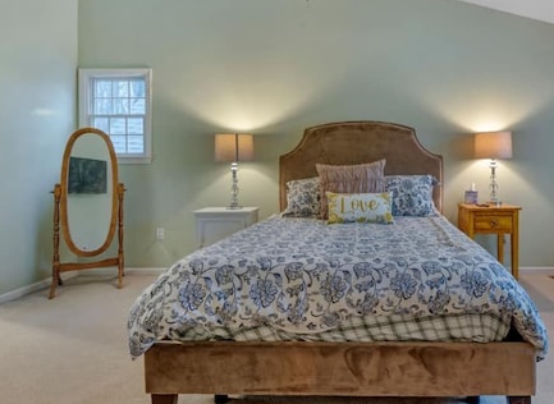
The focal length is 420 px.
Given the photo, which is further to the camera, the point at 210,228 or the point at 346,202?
the point at 210,228

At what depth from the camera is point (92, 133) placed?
14.0 feet

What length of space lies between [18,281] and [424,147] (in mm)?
3915

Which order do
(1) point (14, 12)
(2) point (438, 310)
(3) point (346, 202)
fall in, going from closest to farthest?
(2) point (438, 310) → (3) point (346, 202) → (1) point (14, 12)

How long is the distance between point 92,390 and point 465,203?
132 inches

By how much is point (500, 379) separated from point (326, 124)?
298 cm

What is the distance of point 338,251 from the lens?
6.58ft

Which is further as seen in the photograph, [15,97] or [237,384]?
[15,97]

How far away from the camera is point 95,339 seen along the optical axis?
2878mm

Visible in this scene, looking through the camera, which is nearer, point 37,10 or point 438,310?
point 438,310

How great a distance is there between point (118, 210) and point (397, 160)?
277 centimetres

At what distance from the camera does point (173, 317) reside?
5.80ft

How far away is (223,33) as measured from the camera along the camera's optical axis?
433 centimetres

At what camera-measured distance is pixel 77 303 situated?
3690mm

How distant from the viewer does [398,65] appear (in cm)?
406

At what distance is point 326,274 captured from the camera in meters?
1.75

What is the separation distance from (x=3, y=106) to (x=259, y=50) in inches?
90.1

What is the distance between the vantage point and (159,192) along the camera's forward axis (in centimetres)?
452

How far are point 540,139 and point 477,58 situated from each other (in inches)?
41.0

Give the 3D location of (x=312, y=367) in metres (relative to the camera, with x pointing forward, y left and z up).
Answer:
(1.73, -0.16, -0.68)

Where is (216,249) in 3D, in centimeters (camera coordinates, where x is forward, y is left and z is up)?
(214, 29, -24)

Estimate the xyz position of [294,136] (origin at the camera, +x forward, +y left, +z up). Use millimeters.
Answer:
(4270, -200, 685)

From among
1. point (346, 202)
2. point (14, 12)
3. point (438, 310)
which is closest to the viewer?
point (438, 310)
